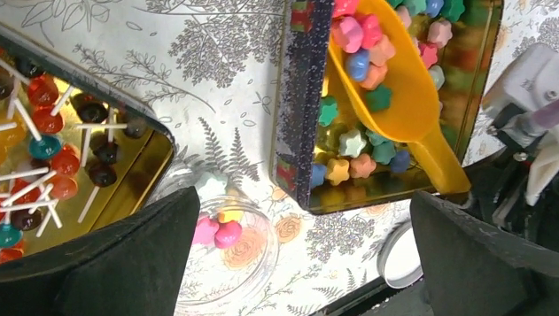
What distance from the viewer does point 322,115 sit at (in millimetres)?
282

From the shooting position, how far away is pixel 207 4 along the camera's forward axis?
23.9 centimetres

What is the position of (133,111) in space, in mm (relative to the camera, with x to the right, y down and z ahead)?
(-72, -23, 195)

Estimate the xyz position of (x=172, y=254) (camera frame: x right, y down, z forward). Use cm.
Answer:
(-3.4, 3.1, 12.6)

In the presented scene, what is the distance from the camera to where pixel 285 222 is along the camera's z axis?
332mm

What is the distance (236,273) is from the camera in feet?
1.07

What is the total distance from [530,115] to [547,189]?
0.237ft

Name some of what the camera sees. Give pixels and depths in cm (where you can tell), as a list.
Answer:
- jar (227, 242): 28.9 cm
- candies (353, 30): 23.9 cm
- white screwed bracket (540, 98)
- scoop (399, 93): 28.5 cm

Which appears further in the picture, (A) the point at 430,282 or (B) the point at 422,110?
(B) the point at 422,110

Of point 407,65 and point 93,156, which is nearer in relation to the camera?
point 93,156

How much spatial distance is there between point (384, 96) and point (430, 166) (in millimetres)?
66

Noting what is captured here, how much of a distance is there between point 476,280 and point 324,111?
0.667ft

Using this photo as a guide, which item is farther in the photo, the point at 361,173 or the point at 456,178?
the point at 361,173

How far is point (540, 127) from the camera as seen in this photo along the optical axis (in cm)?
16.0

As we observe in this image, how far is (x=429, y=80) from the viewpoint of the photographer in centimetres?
27.1

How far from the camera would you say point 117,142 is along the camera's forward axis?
0.778 feet

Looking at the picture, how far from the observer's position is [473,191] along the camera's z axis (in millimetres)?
228

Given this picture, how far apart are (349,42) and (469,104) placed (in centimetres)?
15.9
